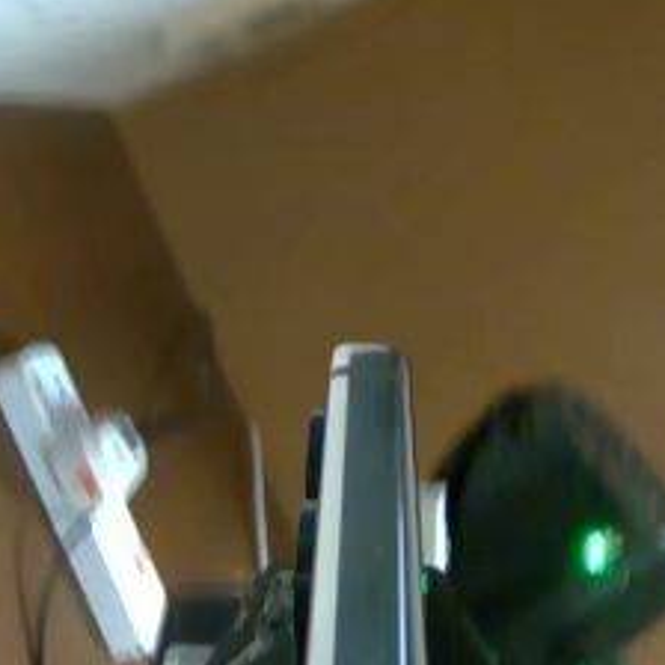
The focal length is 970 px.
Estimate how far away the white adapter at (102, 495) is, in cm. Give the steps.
True size ≈ 6.5 cm
Edge pixels: (49, 518), (139, 480)
Apparent size = √((139 − 49)² + (518 − 480)²) = 98 px
Depth = focal length × true size / apparent size = 970 × 6.5 / 98 = 64.3 cm
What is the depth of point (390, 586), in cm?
7.6
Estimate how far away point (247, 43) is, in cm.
92.3
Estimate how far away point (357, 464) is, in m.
0.085
